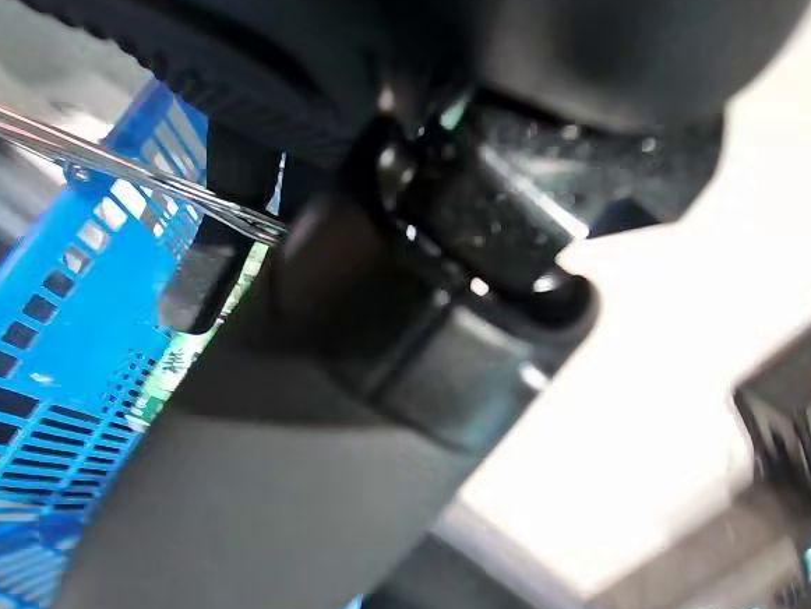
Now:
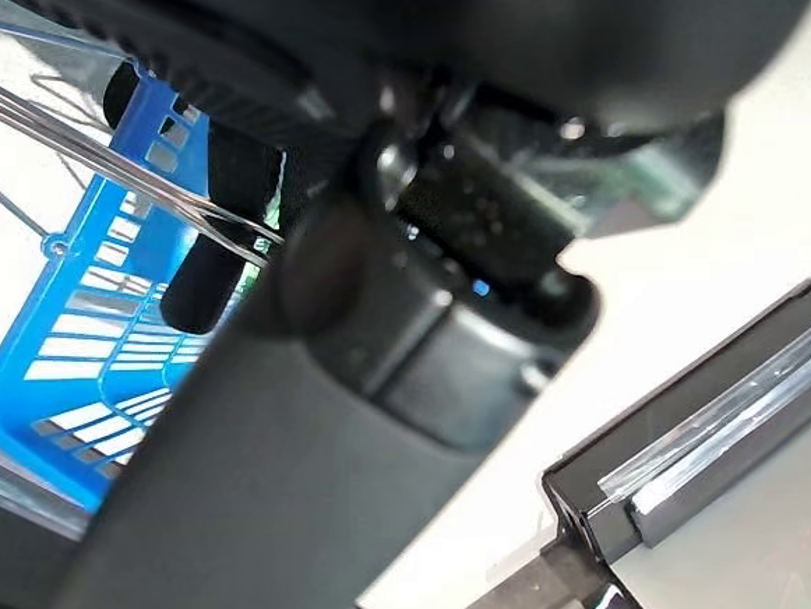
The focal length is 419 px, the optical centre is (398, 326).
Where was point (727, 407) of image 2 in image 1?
out of view
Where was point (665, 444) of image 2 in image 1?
out of view
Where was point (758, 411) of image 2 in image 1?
out of view
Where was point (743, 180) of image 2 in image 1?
out of view
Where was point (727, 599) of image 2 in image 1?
out of view
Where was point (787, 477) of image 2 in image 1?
out of view
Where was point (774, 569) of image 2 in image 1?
out of view
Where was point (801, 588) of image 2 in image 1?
out of view
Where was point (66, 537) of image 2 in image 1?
hidden
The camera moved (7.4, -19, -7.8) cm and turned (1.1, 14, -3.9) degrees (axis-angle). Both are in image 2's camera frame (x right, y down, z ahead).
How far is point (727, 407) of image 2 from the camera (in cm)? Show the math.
In image 1: out of view, so can't triangulate
Depth by eye ≈ 95.8 cm
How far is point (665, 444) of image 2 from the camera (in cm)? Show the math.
In image 1: out of view, so can't triangulate
Depth by eye ≈ 96.1 cm
